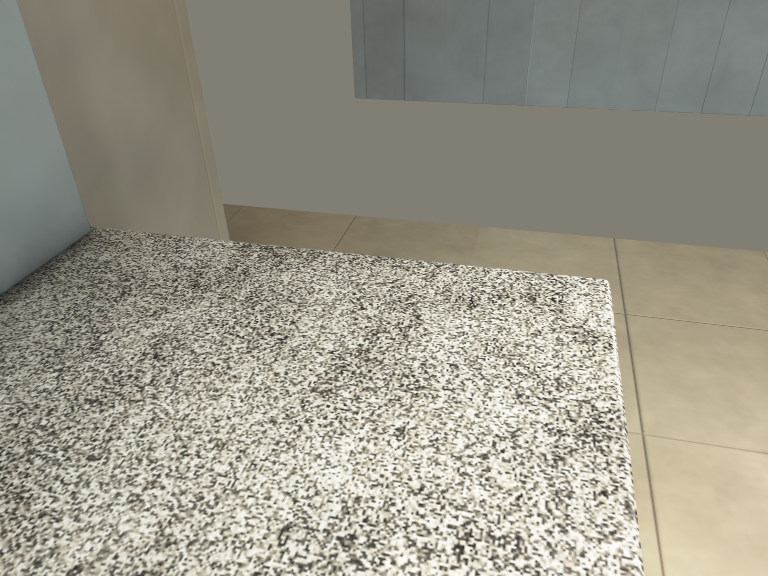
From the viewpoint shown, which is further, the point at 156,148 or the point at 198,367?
the point at 156,148

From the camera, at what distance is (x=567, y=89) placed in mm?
4277

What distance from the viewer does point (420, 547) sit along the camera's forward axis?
16.89 inches

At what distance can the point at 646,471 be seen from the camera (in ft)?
5.225

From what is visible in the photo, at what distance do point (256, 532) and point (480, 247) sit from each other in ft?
7.498

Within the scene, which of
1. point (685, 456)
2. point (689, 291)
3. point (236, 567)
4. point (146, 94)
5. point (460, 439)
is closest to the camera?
point (236, 567)

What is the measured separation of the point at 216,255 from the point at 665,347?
1716 millimetres

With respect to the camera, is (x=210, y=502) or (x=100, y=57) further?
(x=100, y=57)

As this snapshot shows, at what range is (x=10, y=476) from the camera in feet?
1.616

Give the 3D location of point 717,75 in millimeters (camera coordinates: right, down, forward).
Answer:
(2224, -1417, 4001)

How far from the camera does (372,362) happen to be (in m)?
0.603

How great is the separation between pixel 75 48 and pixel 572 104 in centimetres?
396.8

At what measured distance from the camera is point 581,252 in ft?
8.463

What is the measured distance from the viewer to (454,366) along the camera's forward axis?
59.5cm

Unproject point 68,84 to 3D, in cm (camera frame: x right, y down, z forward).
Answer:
(-49.0, -31.6, 93.2)

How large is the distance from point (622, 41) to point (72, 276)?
4.170 metres

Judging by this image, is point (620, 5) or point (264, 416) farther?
point (620, 5)

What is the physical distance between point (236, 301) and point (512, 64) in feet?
13.354

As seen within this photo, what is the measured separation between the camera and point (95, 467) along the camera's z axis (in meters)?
0.498

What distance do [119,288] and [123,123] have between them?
1.523ft

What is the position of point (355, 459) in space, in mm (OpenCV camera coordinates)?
(-24, 142, 498)

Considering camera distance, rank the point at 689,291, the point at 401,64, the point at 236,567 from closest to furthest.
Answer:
1. the point at 236,567
2. the point at 689,291
3. the point at 401,64

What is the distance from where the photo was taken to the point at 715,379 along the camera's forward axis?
1.886m
